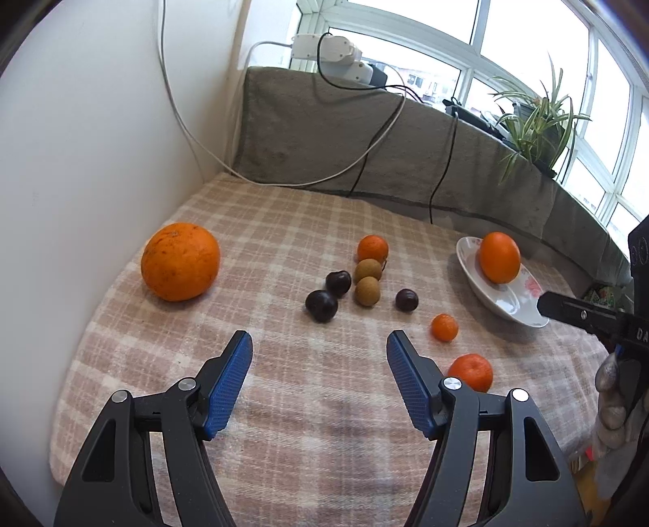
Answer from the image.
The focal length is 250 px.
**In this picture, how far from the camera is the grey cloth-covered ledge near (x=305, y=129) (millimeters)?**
Estimated at 352 millimeters.

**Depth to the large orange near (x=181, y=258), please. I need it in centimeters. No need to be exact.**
I'd estimate 17 centimeters.

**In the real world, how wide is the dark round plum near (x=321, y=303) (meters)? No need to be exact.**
roughly 0.03 meters

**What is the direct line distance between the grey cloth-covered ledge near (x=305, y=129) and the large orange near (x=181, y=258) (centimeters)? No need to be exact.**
About 30 centimeters, straight-line.

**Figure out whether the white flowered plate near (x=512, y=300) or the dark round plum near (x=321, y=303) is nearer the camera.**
The dark round plum is closer.

